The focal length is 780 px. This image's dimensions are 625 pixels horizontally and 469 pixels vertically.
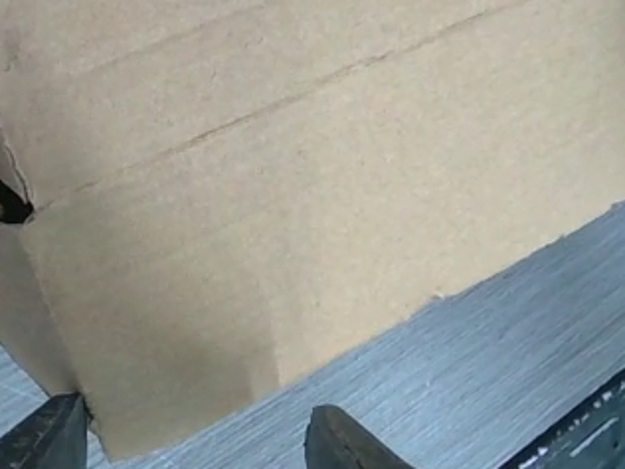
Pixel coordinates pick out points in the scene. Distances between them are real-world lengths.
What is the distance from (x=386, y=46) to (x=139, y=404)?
78mm

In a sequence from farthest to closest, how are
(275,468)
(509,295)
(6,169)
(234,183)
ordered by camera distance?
(509,295), (275,468), (234,183), (6,169)

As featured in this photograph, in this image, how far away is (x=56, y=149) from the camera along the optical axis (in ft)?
0.376

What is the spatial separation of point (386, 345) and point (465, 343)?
0.046m

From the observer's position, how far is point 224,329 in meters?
0.141

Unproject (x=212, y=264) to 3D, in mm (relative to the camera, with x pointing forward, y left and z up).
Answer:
(135, 18, -5)

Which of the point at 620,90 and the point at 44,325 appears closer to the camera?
the point at 44,325

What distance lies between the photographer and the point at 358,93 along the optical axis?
0.145m

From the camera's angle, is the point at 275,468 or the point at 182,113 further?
the point at 275,468

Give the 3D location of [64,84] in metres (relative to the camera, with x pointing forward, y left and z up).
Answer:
(0.113, 0.037, 0.022)

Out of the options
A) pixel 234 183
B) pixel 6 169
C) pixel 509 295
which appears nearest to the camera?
pixel 6 169

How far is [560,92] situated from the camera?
17.6cm

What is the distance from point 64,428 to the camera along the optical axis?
11.9 cm

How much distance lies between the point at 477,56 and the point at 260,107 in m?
0.050

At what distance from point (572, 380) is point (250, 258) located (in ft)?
0.939

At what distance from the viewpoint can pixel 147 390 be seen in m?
0.135

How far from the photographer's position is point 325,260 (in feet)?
0.491

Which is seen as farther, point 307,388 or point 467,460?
point 467,460

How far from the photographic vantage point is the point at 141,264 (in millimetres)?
128

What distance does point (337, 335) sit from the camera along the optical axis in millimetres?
157

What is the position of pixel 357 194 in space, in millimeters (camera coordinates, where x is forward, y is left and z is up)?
(150, -8, 7)

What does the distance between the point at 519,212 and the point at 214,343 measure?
0.077 meters

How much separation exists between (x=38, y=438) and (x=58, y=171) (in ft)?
0.133
